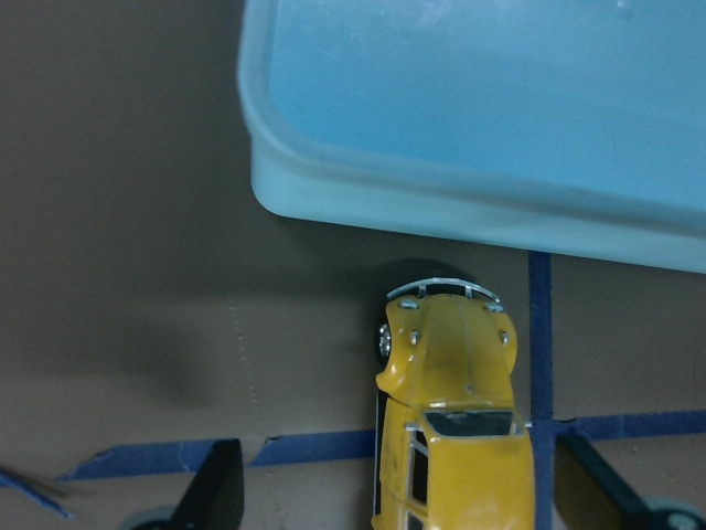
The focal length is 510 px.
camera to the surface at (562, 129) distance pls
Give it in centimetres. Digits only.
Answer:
21.5
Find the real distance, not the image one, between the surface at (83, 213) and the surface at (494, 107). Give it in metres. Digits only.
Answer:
0.157
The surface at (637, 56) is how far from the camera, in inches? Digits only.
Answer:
9.0
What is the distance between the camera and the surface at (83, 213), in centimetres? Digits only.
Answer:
16.4
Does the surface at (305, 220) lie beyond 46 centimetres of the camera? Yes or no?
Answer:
No.
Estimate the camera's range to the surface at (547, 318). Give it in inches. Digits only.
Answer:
8.3
